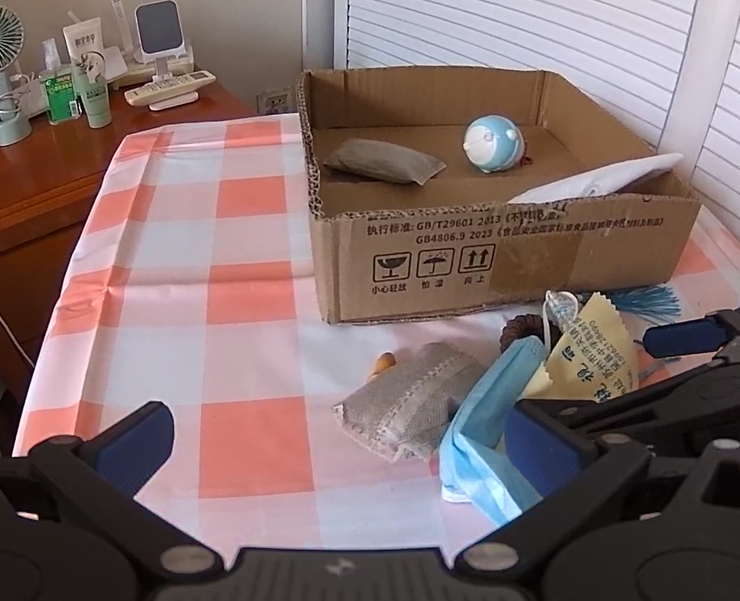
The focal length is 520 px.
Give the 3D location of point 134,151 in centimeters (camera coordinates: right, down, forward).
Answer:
(-23.0, -14.6, 45.4)

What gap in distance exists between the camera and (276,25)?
952mm

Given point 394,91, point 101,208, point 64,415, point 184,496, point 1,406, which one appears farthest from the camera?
point 1,406

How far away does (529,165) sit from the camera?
42.3 cm

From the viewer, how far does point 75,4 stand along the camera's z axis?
68.5 cm

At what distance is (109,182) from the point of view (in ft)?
1.372

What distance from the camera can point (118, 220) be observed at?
0.368 metres

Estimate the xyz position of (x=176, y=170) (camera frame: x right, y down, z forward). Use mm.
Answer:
(-171, -115, 425)

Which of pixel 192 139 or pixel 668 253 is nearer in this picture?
pixel 668 253

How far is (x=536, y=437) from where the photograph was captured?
0.119 m

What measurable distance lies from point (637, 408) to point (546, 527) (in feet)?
0.379

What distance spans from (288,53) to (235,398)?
95.2 centimetres

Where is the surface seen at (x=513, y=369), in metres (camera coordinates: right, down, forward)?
(0.066, 0.032, 0.229)

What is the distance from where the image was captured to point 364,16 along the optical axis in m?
0.910

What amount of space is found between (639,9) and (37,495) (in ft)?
2.186

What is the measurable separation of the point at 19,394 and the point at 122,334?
1.680 ft

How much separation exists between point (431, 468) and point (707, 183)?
1.508 ft

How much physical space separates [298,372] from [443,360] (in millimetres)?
79

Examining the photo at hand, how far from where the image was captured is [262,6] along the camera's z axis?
90.6cm

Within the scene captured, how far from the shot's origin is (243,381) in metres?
0.272

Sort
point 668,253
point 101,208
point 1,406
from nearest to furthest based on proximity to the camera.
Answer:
point 668,253 → point 101,208 → point 1,406

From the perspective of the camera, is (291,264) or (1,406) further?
(1,406)
